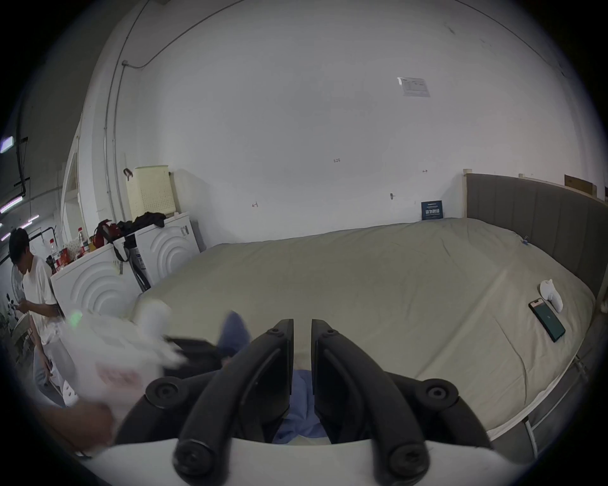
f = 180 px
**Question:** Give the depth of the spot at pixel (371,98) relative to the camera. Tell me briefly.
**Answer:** It's about 35.2 in away.

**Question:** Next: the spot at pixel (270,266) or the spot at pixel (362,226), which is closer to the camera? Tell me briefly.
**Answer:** The nearer one is the spot at pixel (270,266).

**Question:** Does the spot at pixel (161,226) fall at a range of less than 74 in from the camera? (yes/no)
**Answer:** yes

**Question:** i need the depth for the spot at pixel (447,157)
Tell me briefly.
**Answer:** About 36.0 in from the camera.

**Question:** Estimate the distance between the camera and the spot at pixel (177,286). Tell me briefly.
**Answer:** The spot at pixel (177,286) sits about 30.1 in away.

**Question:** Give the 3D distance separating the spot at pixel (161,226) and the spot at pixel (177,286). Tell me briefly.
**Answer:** Roughly 21.7 in in a straight line.

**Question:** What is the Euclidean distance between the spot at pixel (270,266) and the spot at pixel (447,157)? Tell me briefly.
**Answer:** Best guess: 54.5 in.

